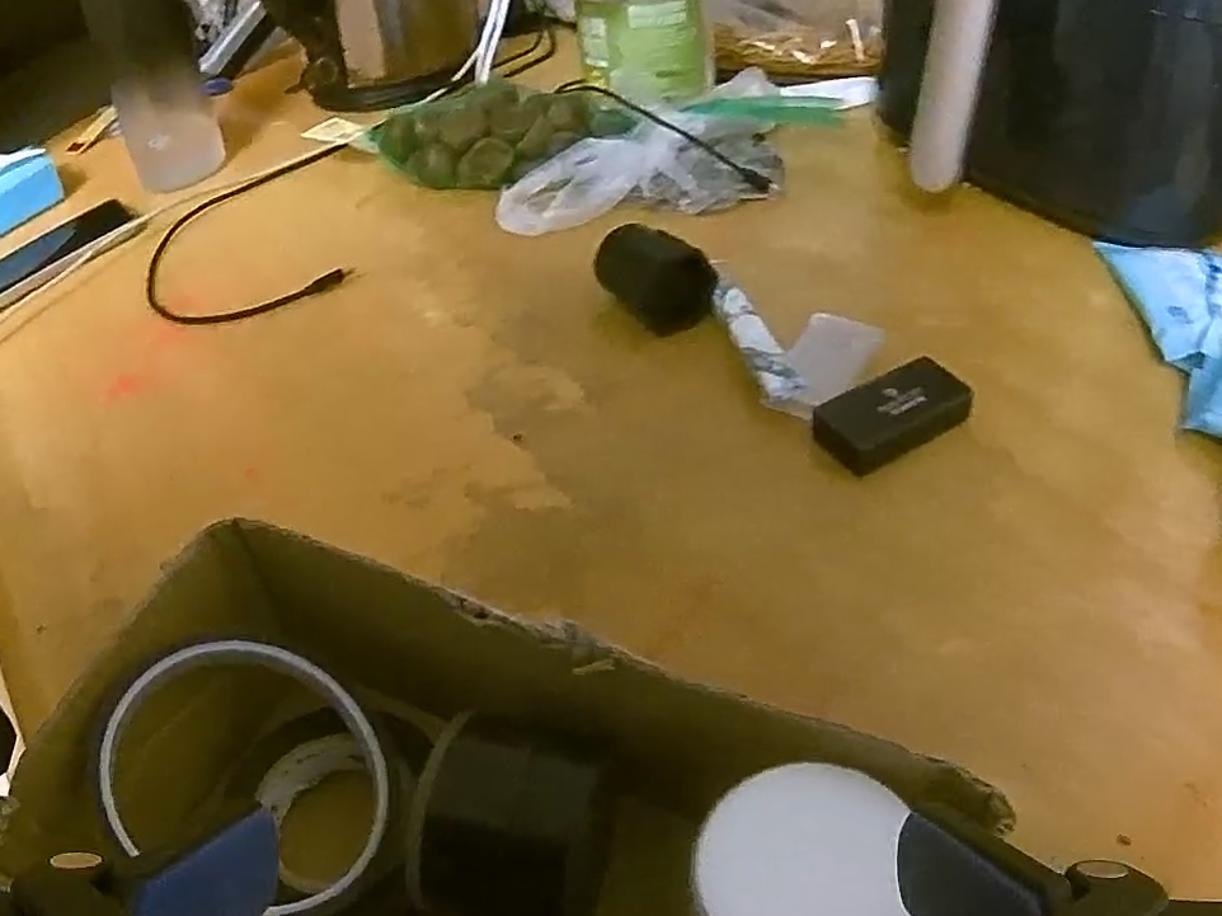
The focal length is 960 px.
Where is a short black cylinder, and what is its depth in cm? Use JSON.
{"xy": [653, 280], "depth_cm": 41.1}
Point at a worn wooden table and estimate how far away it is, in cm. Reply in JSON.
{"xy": [860, 563], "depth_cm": 34.0}
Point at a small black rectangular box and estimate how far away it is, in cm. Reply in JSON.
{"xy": [892, 413], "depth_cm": 36.7}
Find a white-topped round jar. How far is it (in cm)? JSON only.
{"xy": [803, 887], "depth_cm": 19.5}
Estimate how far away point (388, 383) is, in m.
0.433
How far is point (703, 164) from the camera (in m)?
0.514
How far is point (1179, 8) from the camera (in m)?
0.356
